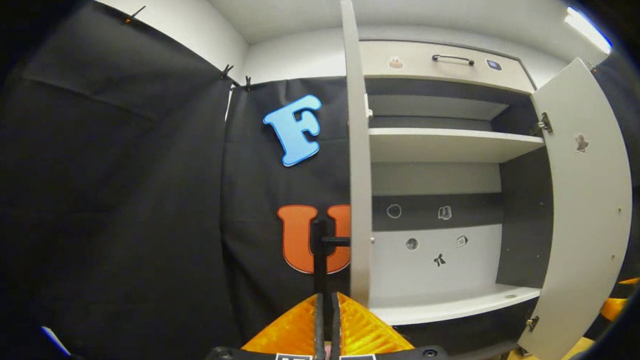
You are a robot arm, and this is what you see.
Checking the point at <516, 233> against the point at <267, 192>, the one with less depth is the point at <516, 233>.
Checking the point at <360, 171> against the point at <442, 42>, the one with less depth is the point at <360, 171>.
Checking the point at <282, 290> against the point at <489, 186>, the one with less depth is the point at <489, 186>.
